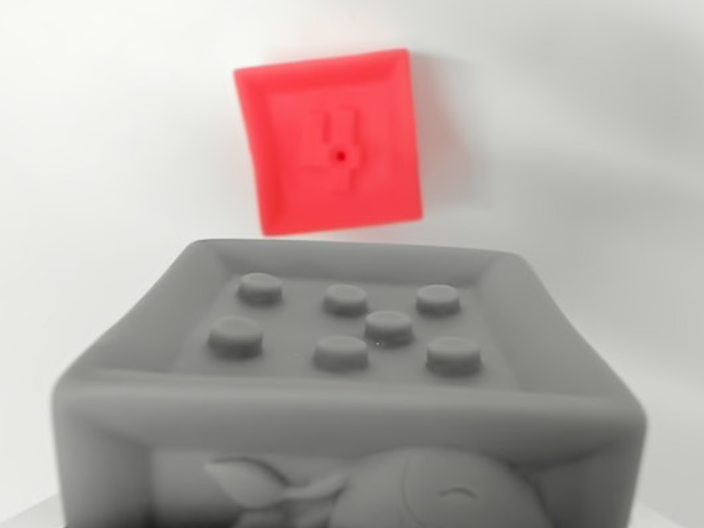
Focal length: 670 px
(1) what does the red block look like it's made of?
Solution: It looks like soft plastic or rubber.
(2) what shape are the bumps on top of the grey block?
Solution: They're round, like short cylinders.
(3) What distance separates point column 212, row 124 from the camera in cm? Round it. Tell me briefly.
Solution: Estimated at 27 centimeters.
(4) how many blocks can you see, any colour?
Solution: There are two, one red and one grey.
